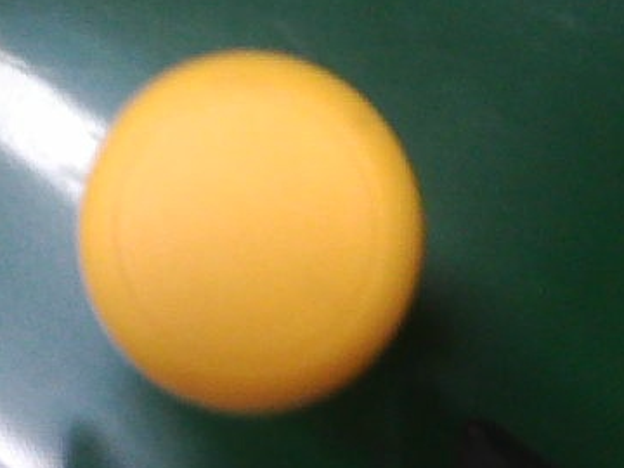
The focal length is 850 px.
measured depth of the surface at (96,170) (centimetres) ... 9.6
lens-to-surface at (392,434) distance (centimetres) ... 16.2
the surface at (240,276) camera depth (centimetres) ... 8.9
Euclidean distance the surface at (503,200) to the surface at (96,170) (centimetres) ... 9.3
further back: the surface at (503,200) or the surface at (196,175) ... surface at (503,200)
